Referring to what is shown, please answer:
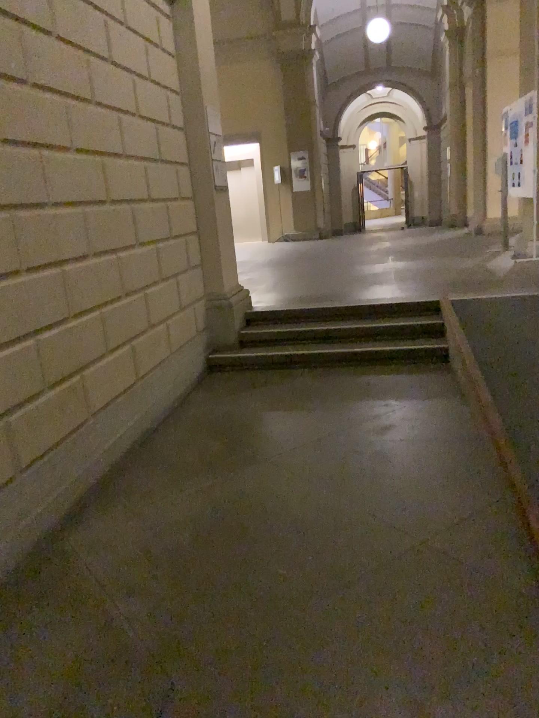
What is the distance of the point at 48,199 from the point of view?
2834mm

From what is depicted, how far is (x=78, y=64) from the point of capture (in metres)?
3.21

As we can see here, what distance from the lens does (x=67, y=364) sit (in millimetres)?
2959

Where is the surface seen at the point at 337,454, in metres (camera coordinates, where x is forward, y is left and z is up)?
(3.34, -0.38, -0.58)

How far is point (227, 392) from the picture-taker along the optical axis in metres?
4.59

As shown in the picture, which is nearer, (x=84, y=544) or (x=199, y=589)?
(x=199, y=589)

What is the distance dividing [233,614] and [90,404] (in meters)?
1.51

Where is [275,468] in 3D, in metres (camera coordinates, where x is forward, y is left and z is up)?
(3.24, -0.04, -0.64)

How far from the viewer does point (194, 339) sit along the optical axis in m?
4.97

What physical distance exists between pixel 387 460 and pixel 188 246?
104 inches

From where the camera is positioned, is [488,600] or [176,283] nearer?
[488,600]

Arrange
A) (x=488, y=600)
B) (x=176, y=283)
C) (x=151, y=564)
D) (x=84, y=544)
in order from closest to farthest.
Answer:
(x=488, y=600)
(x=151, y=564)
(x=84, y=544)
(x=176, y=283)

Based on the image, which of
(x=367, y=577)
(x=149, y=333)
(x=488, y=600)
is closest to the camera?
(x=488, y=600)

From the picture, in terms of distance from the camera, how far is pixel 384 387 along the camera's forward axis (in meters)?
4.39

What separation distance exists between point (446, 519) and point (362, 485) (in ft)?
1.60

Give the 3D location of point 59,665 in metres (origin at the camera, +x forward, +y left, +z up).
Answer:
(1.94, 0.68, -1.02)

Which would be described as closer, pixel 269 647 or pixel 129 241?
pixel 269 647

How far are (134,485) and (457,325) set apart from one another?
2702mm

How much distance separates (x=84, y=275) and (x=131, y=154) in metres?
1.13

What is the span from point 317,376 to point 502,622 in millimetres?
2965

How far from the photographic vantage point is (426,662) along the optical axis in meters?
1.81

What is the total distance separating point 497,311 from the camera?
482cm

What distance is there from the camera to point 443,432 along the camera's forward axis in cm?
351
